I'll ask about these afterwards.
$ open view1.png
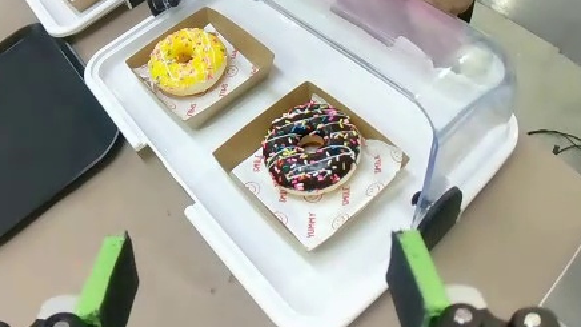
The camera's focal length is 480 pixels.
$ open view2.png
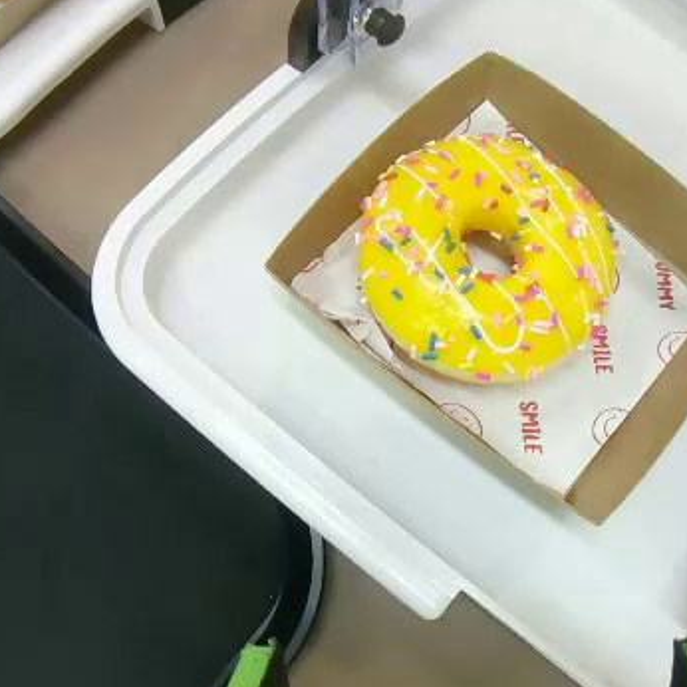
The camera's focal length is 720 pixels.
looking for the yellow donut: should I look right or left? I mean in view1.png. left
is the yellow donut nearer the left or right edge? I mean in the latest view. right
